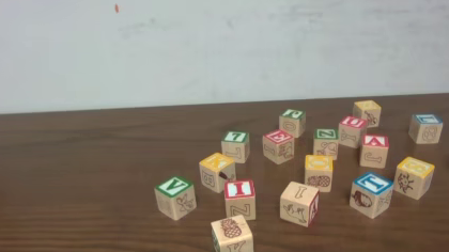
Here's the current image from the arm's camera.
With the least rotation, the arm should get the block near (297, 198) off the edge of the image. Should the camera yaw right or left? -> left
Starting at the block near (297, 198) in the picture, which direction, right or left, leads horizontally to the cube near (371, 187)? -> right
